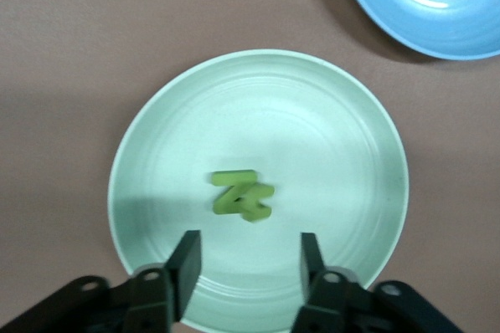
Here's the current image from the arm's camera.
- Which is nearer the fingertip pads, the pale green plate at pixel [281, 115] or the blue plate at pixel [453, 0]?
= pale green plate
